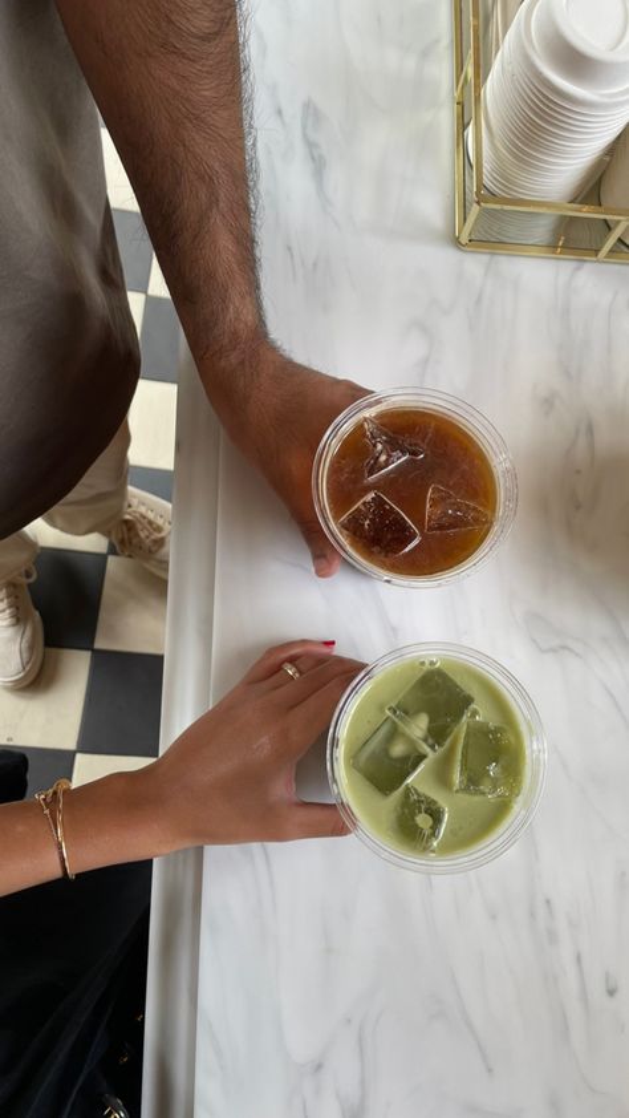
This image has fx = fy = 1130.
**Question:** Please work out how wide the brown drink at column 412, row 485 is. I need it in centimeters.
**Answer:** 9.1 cm

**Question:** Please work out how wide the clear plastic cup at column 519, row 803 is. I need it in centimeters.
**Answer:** 9.7 cm

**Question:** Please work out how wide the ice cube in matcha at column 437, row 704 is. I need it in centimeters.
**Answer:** 3.1 cm

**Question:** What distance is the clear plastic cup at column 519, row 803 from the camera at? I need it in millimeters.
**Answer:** 500 mm

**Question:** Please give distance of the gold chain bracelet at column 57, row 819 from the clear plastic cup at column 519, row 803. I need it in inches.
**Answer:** 8.7 in

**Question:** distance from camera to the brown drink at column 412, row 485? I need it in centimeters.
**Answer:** 53.9 cm

